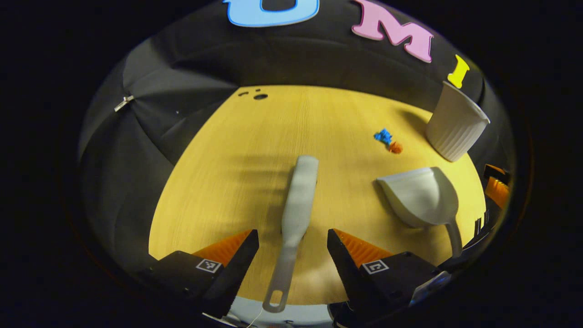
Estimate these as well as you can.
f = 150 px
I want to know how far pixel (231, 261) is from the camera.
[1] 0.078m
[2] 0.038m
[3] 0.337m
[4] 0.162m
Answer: 1
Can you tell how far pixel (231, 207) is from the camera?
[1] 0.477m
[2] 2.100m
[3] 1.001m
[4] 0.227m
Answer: 4
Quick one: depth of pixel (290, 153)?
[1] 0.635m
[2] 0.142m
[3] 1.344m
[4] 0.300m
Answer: 4
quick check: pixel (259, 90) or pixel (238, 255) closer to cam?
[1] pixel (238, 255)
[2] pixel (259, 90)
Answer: 1
